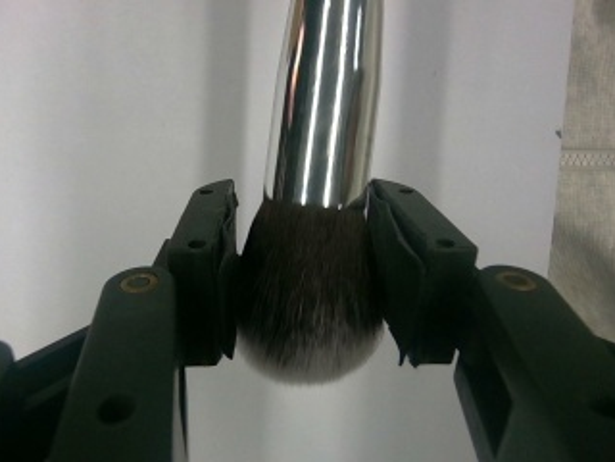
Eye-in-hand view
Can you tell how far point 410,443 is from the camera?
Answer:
0.198 m
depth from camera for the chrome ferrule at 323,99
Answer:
0.094 m
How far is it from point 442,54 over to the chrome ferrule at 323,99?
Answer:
0.118 m
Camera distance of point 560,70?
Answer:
0.191 m
